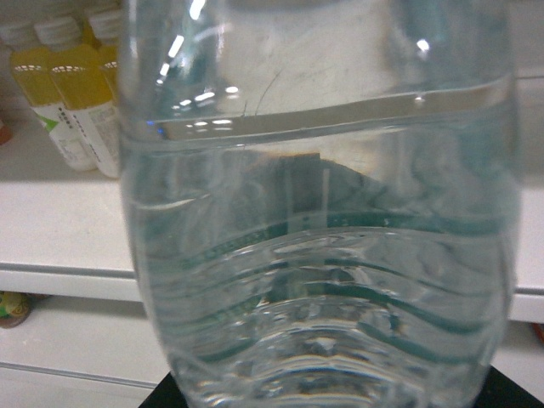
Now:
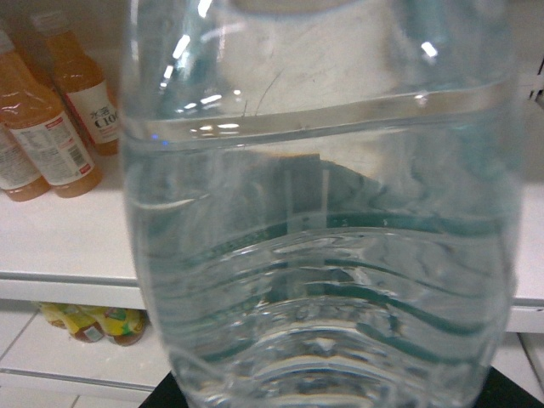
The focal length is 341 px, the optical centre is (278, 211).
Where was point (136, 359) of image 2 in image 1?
[15, 338]
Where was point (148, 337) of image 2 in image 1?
[32, 319]
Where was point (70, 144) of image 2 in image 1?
out of view
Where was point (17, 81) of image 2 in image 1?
out of view
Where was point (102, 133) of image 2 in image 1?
out of view
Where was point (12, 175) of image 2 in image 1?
out of view
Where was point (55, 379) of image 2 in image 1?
out of view
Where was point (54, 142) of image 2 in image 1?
out of view
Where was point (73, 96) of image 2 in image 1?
out of view
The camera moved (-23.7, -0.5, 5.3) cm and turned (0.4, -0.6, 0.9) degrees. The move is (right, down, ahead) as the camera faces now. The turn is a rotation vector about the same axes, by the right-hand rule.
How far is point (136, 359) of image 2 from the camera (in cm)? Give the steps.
Match in image 1: (15, 338)
Lens distortion: small
With the camera's turn undone = (15, 338) rotated by (-0.4, 0.6, -0.9) degrees = (22, 344)
Disparity in x = 22 - 136 = -114 px
Pixels from centre = 22 - 278 = -256 px
Depth = (focal length * move right - pixels from centre * move ahead) / disparity = (341 * (-23.7) - (-256) * 5.3) / (-114) = (-8081.7 - (-1356.8)) / (-114) = -6724.9 / (-114) = 59.0 cm
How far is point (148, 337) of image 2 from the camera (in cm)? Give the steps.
Match in image 1: (32, 319)
Lens distortion: small
With the camera's turn undone = (32, 319) rotated by (-0.4, 0.6, -0.9) degrees = (39, 325)
Disparity in x = 39 - 148 = -109 px
Pixels from centre = 39 - 278 = -239 px
Depth = (focal length * move right - pixels from centre * move ahead) / disparity = (341 * (-23.7) - (-239) * 5.3) / (-109) = (-8081.7 - (-1266.7)) / (-109) = -6815 / (-109) = 62.5 cm
